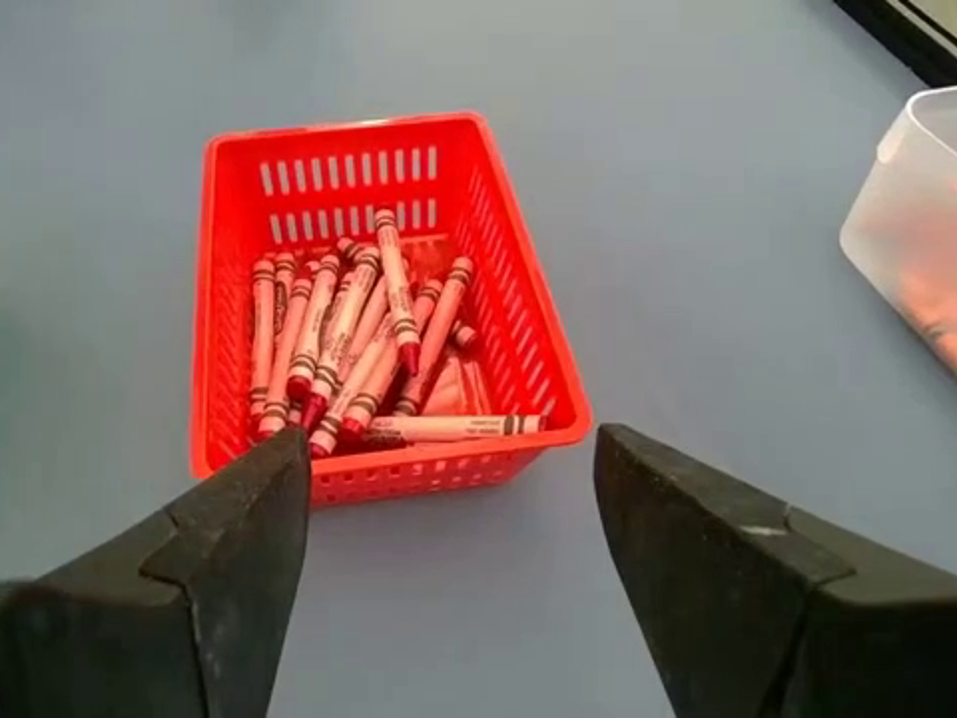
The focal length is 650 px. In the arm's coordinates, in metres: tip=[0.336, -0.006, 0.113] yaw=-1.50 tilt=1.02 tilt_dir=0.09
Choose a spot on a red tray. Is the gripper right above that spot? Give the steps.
Red tray: pixel (509, 300)
Where the gripper would land: (435, 650)
Offset right in the picture ≈ 0.030 m
Offset up in the picture ≈ 0.105 m
Picture right, in the arm's axes = (cos(yaw), sin(yaw)) = (cos(-1.50), sin(-1.50)) = (0.071, -0.997)
Picture up, in the arm's axes = (-sin(yaw), cos(yaw)) = (0.997, 0.071)
Move = offset right · picture right + offset up · picture up = 0.030 · (0.071, -0.997) + 0.105 · (0.997, 0.071) = (0.107, -0.022) m
New position = tip + move = (0.336, -0.006) + (0.107, -0.022) = (0.443, -0.028) m
Distance to move = √(0.107² + (-0.022)²) = 0.109 m
Lined up (within 0.02 m)? 0.109 ≥ 0.02, so no
